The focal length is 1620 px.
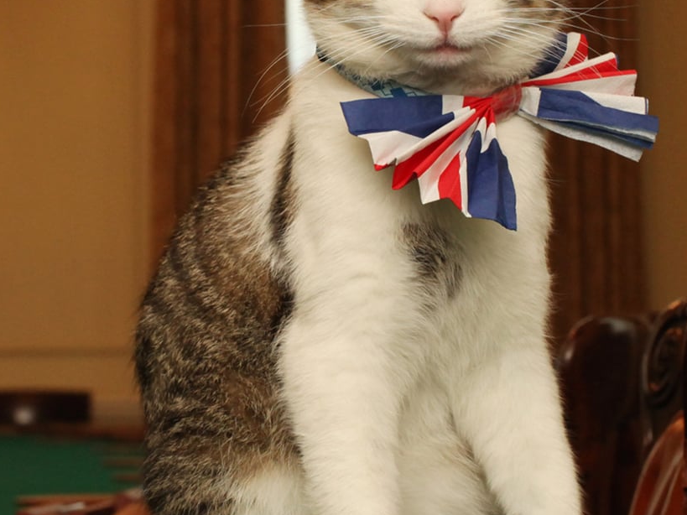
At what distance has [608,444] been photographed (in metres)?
2.14

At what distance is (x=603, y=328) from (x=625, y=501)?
0.23 m

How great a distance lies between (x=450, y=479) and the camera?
132cm

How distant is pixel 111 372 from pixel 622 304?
245 centimetres

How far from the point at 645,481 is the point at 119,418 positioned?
6115 millimetres

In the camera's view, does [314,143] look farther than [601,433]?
No

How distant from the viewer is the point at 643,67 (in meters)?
8.00

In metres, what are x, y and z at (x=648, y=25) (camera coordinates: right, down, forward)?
(1.49, -1.14, 8.01)

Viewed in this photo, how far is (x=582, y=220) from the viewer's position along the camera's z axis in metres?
7.78

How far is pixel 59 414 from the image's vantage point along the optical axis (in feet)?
18.6

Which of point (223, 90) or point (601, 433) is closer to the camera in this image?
point (601, 433)

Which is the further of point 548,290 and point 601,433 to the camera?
point 601,433

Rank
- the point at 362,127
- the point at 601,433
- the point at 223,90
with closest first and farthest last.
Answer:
the point at 362,127, the point at 601,433, the point at 223,90

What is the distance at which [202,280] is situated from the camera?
1364mm

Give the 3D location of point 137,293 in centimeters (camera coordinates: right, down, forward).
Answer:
(-98, 17, 770)

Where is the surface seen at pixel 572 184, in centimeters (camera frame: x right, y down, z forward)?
(108, -35, 779)

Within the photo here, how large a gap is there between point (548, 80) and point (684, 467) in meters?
0.44

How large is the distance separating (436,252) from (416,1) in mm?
191

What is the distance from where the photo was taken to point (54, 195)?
781 centimetres

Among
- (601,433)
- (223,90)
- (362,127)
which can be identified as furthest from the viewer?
(223,90)

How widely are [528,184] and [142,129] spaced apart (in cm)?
668

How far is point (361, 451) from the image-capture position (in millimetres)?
1189

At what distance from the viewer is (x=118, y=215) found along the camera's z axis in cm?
784
